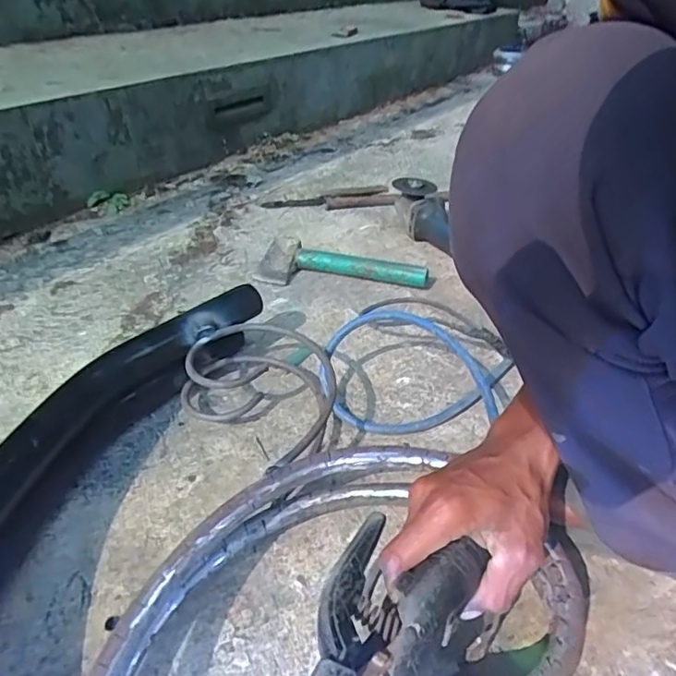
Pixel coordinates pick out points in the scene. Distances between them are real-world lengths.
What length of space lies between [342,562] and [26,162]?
36.46 inches

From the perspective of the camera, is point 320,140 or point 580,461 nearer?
point 580,461

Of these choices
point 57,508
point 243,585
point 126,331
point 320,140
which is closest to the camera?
point 243,585

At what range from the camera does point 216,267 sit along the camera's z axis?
94.3 centimetres

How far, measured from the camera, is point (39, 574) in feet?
1.576

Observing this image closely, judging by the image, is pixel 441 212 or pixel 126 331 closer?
pixel 126 331

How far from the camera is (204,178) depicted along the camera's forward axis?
4.220 ft

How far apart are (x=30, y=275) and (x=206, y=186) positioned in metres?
0.474

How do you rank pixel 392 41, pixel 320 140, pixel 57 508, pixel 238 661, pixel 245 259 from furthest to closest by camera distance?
pixel 392 41 → pixel 320 140 → pixel 245 259 → pixel 57 508 → pixel 238 661

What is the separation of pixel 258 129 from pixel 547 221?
1.374 meters

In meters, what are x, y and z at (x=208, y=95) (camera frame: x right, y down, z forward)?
(-0.287, -0.537, 1.260)

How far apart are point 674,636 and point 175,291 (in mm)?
733

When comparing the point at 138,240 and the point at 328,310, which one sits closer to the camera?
the point at 328,310

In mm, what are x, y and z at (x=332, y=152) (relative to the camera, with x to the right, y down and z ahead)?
(-14, -495, 1523)

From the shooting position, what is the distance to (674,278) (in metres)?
0.201

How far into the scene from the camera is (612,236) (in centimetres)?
19.9

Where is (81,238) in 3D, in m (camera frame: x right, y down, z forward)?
(-0.454, -0.176, 1.009)

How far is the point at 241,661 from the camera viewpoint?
427mm

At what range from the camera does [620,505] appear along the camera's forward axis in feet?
1.219

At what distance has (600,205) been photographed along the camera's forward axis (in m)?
0.195

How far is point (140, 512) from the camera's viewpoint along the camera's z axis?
1.768 feet

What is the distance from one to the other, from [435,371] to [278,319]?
9.50 inches

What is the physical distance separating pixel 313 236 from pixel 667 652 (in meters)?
0.818
